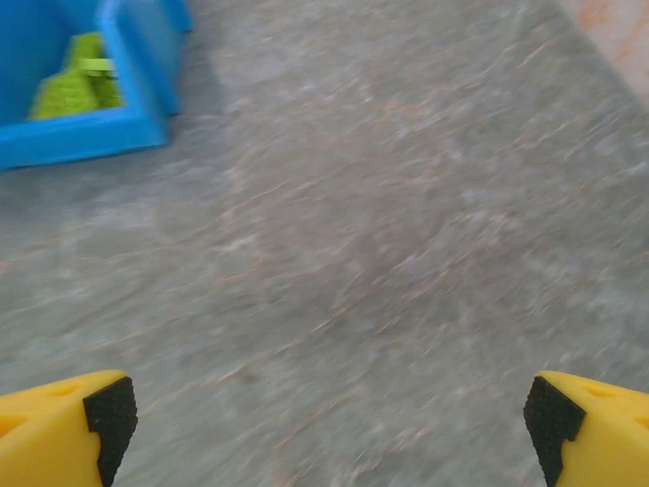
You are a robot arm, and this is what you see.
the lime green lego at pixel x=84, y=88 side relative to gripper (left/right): left
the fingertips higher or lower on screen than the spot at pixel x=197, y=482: higher
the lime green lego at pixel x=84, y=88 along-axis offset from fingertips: 0.33m
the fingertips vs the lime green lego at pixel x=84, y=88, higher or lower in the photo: lower
